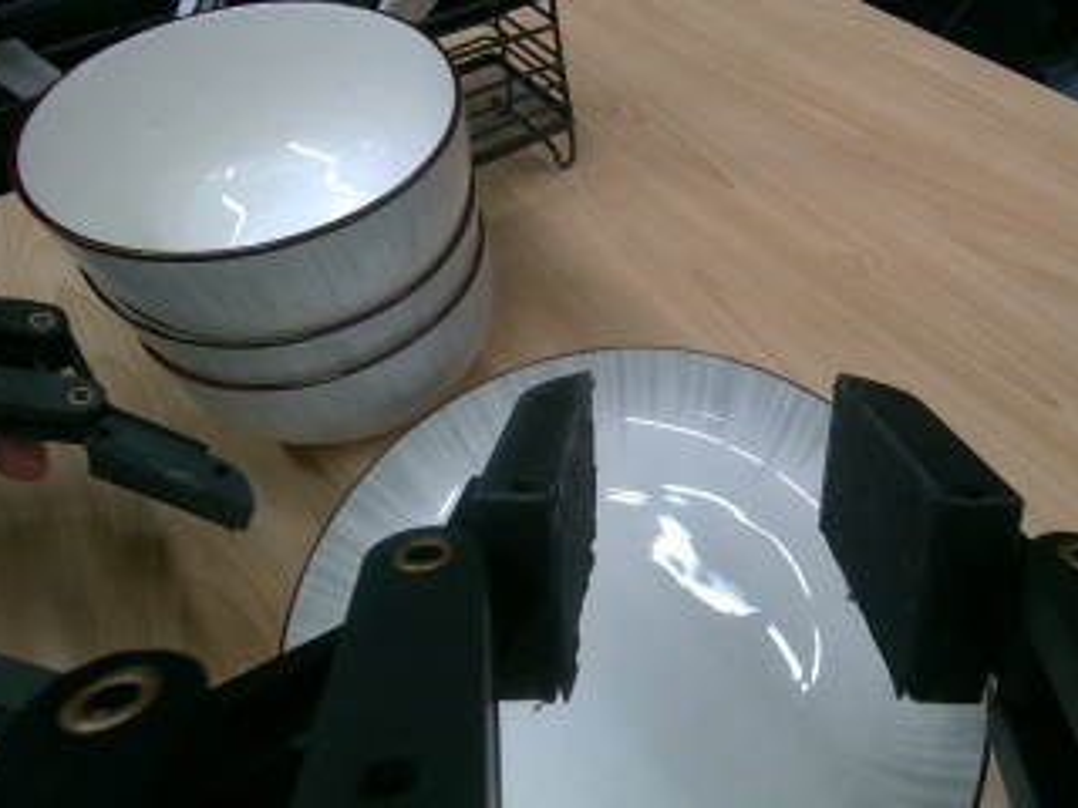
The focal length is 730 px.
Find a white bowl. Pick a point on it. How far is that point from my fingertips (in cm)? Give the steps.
Where the fingertips would meet: pixel (696, 445), depth ≈ 11.2 cm
White bowl: pixel (240, 166), depth ≈ 24.0 cm
Ahead = object depth - fingertip depth = 24.0 - 11.2 = 12.8 cm
Right of the fingertips ≈ -14.0 cm
Down from the fingertips ≈ -8.4 cm
Distance = √(ahead² + right² + down²) = √(12.8² + (-14.0)² + (-8.4)²) = 20.7 cm
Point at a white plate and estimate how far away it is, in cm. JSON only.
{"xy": [732, 712], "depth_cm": 19.8}
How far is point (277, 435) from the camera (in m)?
0.230
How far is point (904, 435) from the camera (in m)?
0.084
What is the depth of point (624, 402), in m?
0.247
